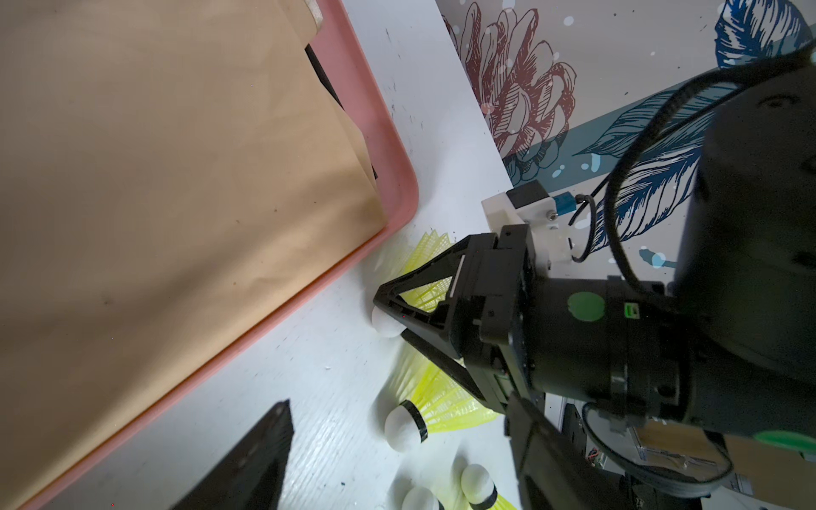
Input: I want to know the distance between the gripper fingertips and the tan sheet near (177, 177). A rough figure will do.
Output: About 136 mm
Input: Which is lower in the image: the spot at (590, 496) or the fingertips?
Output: The spot at (590, 496)
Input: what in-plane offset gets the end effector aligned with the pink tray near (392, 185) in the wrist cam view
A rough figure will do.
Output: Left by 9 mm, up by 25 mm
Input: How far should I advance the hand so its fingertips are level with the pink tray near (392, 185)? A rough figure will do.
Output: About 175 mm
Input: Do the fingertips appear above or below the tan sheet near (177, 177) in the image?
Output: Below
